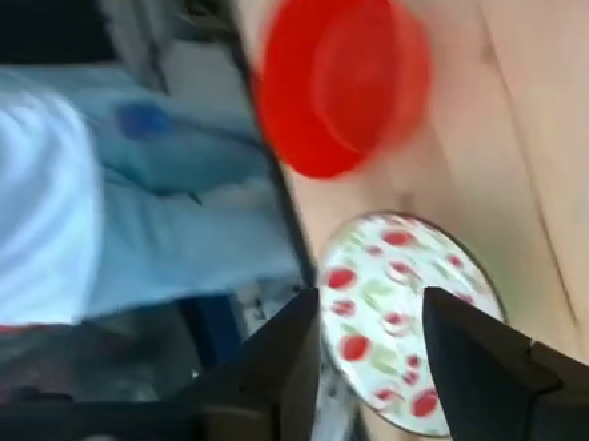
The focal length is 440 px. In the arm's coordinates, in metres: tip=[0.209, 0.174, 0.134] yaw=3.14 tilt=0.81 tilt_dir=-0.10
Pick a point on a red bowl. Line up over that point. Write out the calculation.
Red bowl: at (344, 81)
Spot straight below the gripper: (585, 218)
Error right in the picture: about -0.154 m
Error up in the picture: about 0.066 m
Picture right, in the arm's axes = (cos(yaw), sin(yaw)) = (cos(3.14), sin(3.14)) = (-1.000, 0.002)
Picture up, in the arm's axes = (-sin(yaw), cos(yaw)) = (-0.002, -1.000)
Move = error right * picture right + error up * picture up = -0.154 * (-1.000, 0.002) + 0.066 * (-0.002, -1.000) = (0.154, -0.066) m
Goal = tip + move = (0.209, 0.174) + (0.154, -0.066) = (0.363, 0.108) m
Distance to move = sqrt(0.154^2 + (-0.066)^2) = 0.168 m
Lined up to begin with (within 0.02 m)? 0.168 >= 0.02, so no
